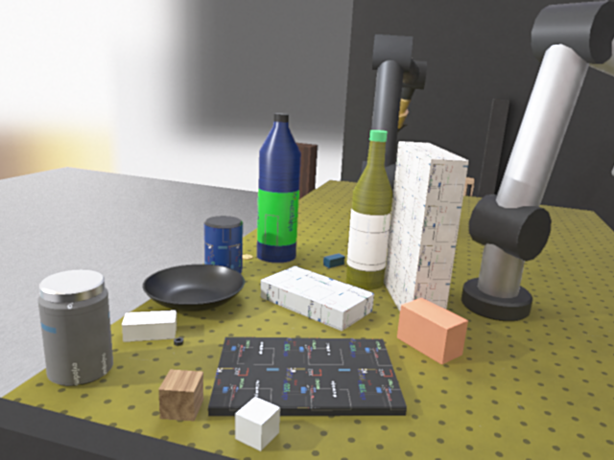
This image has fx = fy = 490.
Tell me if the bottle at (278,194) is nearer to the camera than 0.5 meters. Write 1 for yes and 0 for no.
0

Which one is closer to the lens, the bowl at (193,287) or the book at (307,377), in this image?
book

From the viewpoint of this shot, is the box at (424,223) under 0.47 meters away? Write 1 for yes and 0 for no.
0

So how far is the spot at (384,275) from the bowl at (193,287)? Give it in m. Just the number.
0.365

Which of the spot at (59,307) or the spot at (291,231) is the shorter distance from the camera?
spot at (59,307)

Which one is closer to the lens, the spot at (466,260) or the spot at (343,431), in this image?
spot at (343,431)

